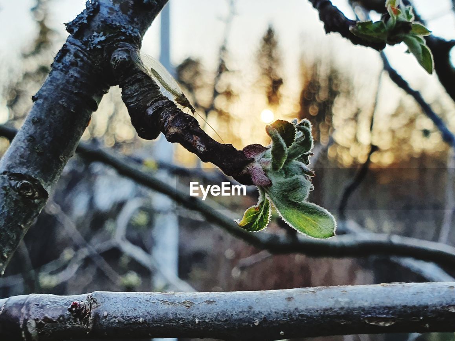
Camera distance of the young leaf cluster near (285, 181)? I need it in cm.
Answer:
11.2 cm
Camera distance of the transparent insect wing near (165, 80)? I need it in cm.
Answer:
12.4 cm
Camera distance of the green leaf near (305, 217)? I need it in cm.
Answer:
11.4 cm
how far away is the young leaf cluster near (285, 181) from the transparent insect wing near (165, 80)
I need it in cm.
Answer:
3.5 cm
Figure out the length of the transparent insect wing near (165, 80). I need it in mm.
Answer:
17 mm
